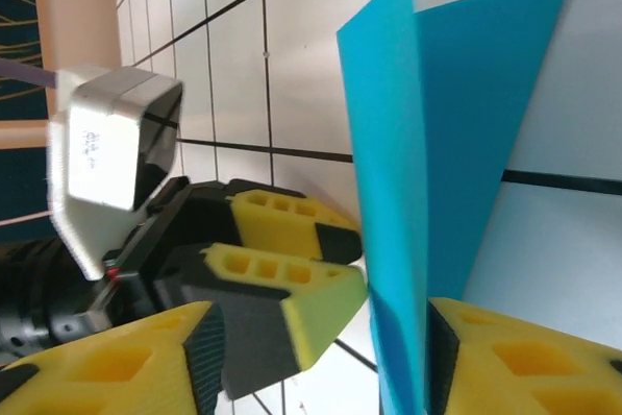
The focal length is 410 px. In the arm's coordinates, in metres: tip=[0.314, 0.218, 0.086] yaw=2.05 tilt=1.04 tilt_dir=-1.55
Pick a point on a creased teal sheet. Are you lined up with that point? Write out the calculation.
Creased teal sheet: at (440, 78)
Where the gripper would land, going straight down: (510, 261)
Offset right in the picture ≈ -0.021 m
Offset up in the picture ≈ 0.062 m
Picture right, in the arm's axes = (cos(yaw), sin(yaw)) = (cos(2.05), sin(2.05)) = (-0.461, 0.887)
Picture up, in the arm's axes = (-sin(yaw), cos(yaw)) = (-0.887, -0.461)
Move = offset right × picture right + offset up × picture up = -0.021 × (-0.461, 0.887) + 0.062 × (-0.887, -0.461) = (-0.045, -0.047) m
Target = tip + move = (0.314, 0.218) + (-0.045, -0.047) = (0.269, 0.171) m
Distance to move = √((-0.045)² + (-0.047)²) = 0.065 m
Lined up (within 0.02 m)? 0.065 ≥ 0.02, so no
